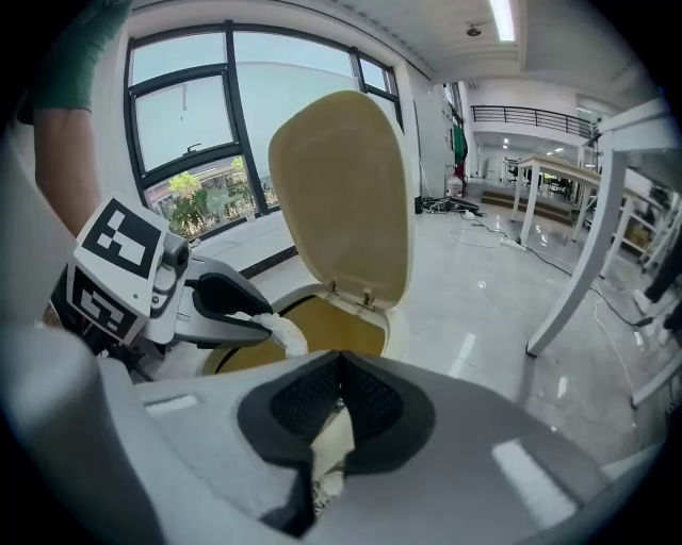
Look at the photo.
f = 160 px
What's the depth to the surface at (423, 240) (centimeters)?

127.1cm.

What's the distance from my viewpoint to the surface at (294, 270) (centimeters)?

118.1cm.

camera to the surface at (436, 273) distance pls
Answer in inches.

34.1in.

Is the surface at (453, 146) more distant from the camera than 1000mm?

Yes.

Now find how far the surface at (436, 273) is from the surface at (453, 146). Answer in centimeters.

306.1cm.

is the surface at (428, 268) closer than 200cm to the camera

Yes.

